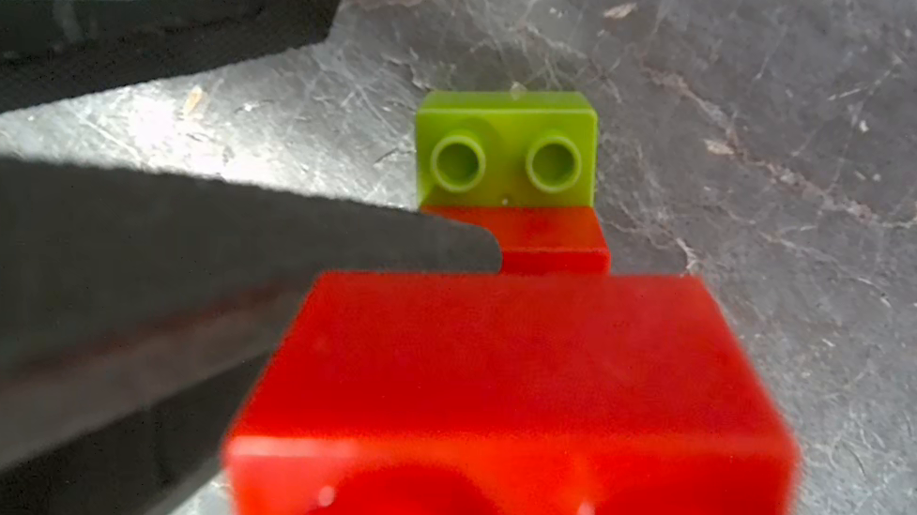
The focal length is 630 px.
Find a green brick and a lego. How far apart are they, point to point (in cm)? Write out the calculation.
Green brick: pixel (508, 146), depth ≈ 11.0 cm
Lego: pixel (552, 240), depth ≈ 10.1 cm
Difference across the image ≈ 1.6 cm
Depth difference = 11.0 − 10.1 = 0.9 cm
Straight-line distance = √(difference across the image² + depth difference²) = √(1.6² + 0.9²) = 1.8 cm
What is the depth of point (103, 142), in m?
0.130
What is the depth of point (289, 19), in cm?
11.2
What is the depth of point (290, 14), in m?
0.111
